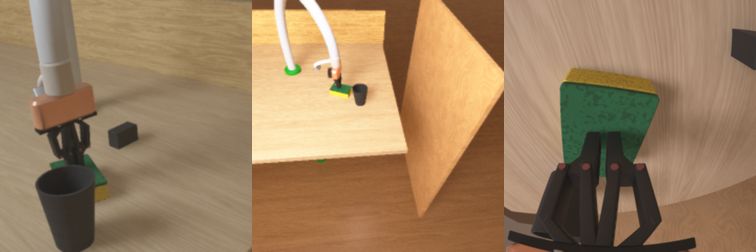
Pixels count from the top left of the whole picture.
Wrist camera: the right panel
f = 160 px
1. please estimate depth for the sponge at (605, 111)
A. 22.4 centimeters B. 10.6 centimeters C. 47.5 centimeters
B
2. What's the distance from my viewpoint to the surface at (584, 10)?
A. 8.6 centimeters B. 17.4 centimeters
A
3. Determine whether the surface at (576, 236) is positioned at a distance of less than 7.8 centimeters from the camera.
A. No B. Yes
A
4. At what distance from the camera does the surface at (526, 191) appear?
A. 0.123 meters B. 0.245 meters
B
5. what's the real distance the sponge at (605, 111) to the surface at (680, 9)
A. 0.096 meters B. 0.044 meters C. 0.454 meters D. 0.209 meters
A
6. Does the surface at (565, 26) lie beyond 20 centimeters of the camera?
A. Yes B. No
B
